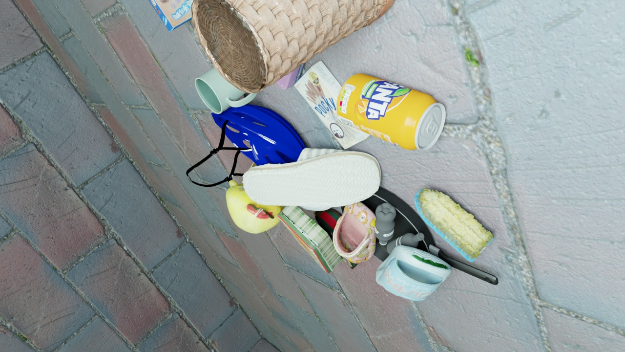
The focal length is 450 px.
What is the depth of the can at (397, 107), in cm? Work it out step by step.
Edge pixels: (339, 93), (441, 130)
Physical span across the line of sight ~ 15.5 cm
Span in pixels = sqrt((441 - 339)**2 + (130 - 93)**2) = 109 px
Depth = focal length * physical span / span in pixels = 450 * 15.5 / 109 = 64.0 cm
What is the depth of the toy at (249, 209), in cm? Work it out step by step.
Edge pixels: (225, 192), (279, 222)
Physical span across the line of sight ~ 13.6 cm
Span in pixels = sqrt((279 - 225)**2 + (222 - 192)**2) = 62 px
Depth = focal length * physical span / span in pixels = 450 * 13.6 / 62 = 98.7 cm
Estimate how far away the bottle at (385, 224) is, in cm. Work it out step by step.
Edge pixels: (385, 202), (385, 245)
Physical span across the line of sight ~ 7.9 cm
Span in pixels = 245 - 202 = 43 px
Depth = focal length * physical span / span in pixels = 450 * 7.9 / 43 = 82.7 cm
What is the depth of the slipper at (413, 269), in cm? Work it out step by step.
Edge pixels: (384, 260), (438, 287)
Physical span across the line of sight ~ 11.1 cm
Span in pixels = sqrt((438 - 384)**2 + (287 - 260)**2) = 60 px
Depth = focal length * physical span / span in pixels = 450 * 11.1 / 60 = 83.2 cm
